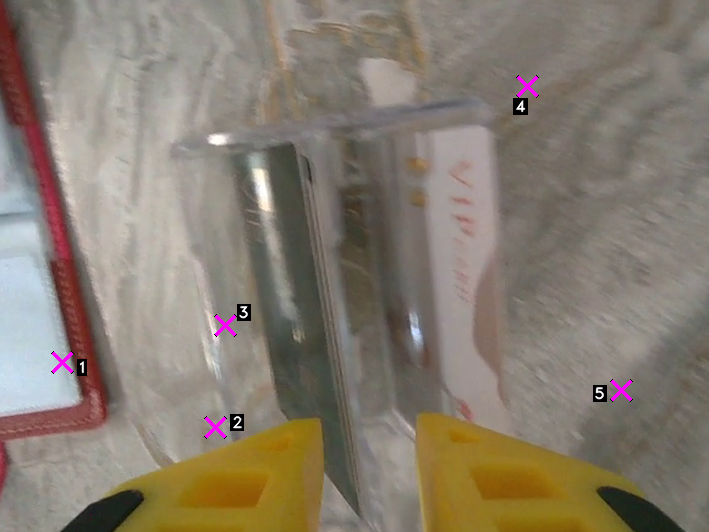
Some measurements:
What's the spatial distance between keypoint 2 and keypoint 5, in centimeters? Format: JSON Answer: {"estimate_cm": 15.0}
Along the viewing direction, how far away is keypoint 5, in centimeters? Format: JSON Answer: {"estimate_cm": 17.6}
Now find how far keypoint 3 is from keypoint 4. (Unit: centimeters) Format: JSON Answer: {"estimate_cm": 12.7}
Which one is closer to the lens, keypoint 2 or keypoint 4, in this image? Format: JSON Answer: {"estimate": "keypoint 4"}
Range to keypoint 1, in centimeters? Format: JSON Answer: {"estimate_cm": 15.7}
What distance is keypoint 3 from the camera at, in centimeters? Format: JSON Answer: {"estimate_cm": 16.4}
